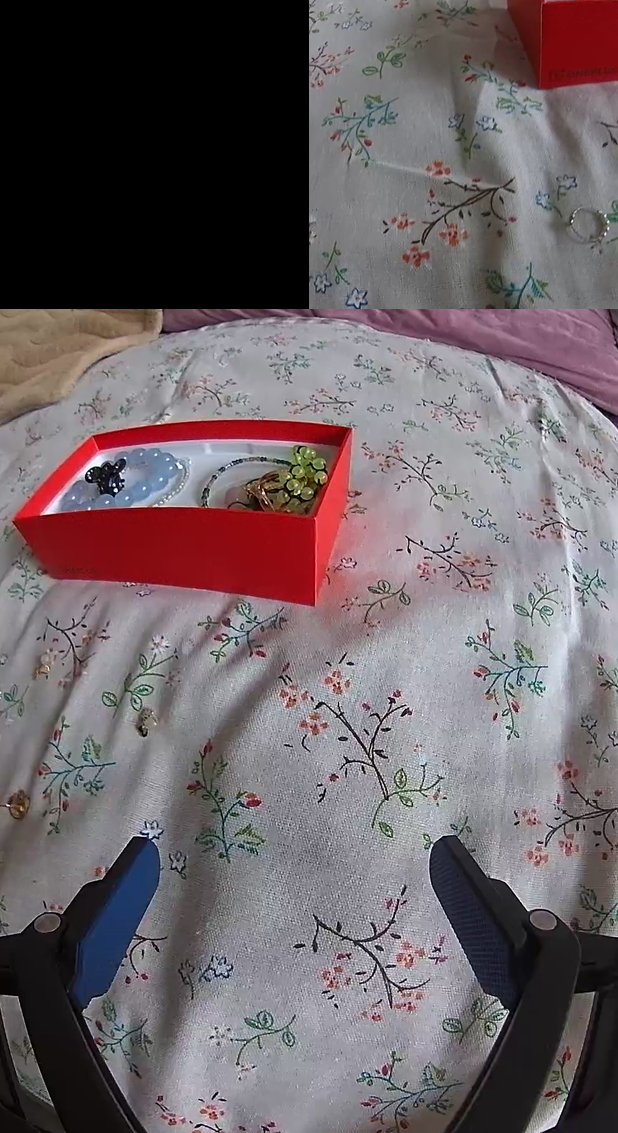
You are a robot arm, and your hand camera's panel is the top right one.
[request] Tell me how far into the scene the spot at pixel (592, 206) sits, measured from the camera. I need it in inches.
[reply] The camera is 6.2 inches from the spot at pixel (592, 206).
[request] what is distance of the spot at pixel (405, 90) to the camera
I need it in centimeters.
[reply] Somewhere near 20.7 centimeters.
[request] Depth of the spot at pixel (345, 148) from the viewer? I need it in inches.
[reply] Somewhere near 7.5 inches.
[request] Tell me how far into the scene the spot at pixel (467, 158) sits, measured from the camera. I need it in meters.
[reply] The spot at pixel (467, 158) sits about 0.175 meters away.
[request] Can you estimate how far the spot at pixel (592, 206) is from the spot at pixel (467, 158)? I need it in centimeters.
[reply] The distance is about 6.4 centimeters.
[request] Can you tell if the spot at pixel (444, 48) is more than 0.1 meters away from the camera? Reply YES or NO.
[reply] YES.
